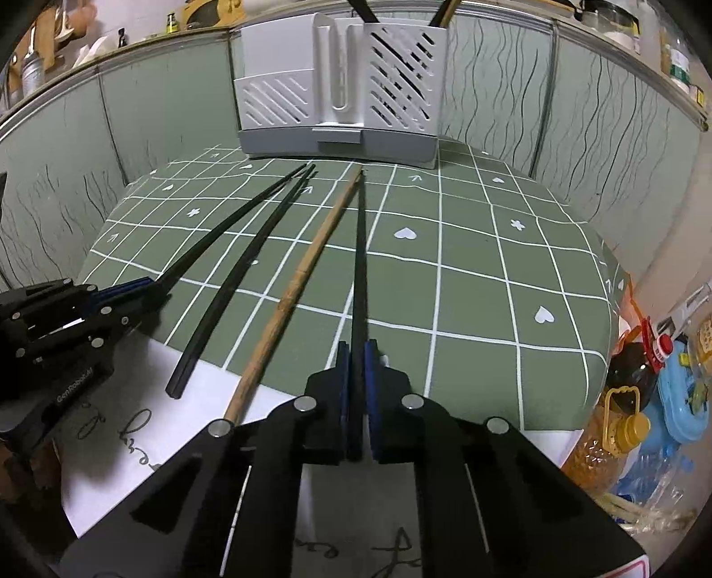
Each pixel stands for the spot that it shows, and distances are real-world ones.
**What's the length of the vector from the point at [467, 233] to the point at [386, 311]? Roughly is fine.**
98 millimeters

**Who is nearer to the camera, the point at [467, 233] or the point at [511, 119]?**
I'd say the point at [467, 233].

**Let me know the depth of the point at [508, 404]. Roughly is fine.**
It's 107 millimeters away.

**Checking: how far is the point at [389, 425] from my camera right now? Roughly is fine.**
Maybe 73 millimeters.

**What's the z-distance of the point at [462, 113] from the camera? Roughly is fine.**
It's 479 millimeters away.

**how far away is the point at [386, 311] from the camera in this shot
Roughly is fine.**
The camera is 147 millimeters from the point at [386, 311].

